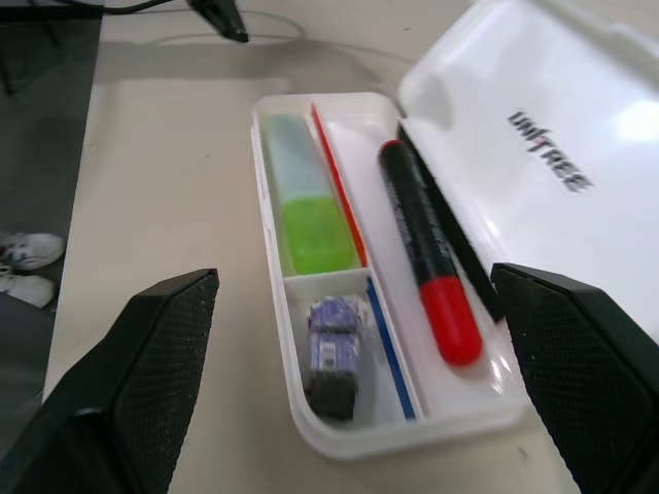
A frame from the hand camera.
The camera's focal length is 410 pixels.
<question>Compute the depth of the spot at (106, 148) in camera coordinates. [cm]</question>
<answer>24.2cm</answer>
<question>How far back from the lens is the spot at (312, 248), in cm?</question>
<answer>17.8cm</answer>
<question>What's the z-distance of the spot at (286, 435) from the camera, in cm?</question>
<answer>14.4cm</answer>
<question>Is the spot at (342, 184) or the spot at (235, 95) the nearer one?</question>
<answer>the spot at (342, 184)</answer>
